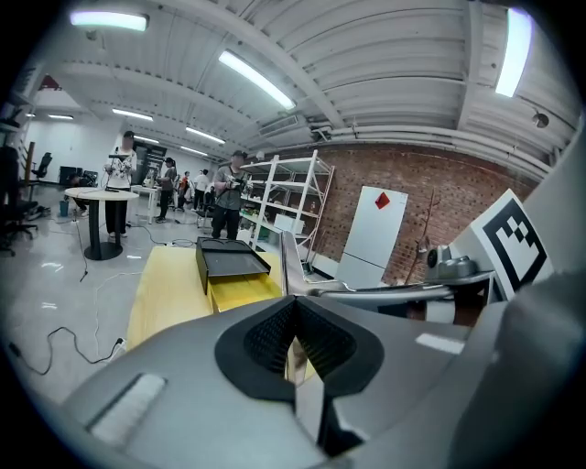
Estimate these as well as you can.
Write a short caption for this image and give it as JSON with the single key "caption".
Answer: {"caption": "Gripper's-eye view of a busy workshop with a brick wall and white shelves"}
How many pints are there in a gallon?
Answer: Eight pints
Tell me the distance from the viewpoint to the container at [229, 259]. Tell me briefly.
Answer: Roughly 0.90 m from the viewpoint.
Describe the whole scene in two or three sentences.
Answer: A gripper fills the foreground, with a black-and-white square marker on the right and a yellow surface holding a dark tray-like object just beyond. Behind it is a big room with a pale floor, a round table, white shelving and a brick wall with a white panel bearing a red diamond. Several people stand around in the background under bright strip lights.
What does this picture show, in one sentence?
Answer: It is a fisheye view over a gripper with dark jaws, looking out at a yellow table and a large workshop-like room with several people in it.
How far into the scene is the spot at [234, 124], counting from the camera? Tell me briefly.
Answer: About 6.24 m.
